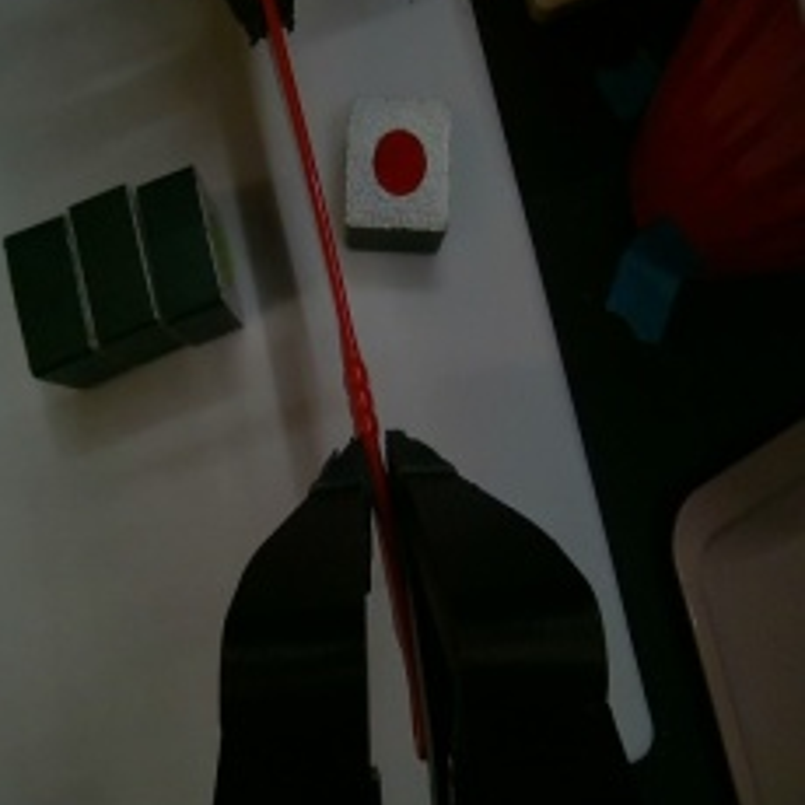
Width of the dark block located at (180,232) please. A rough figure will do. Tell me briefly.
I'd say 2cm.
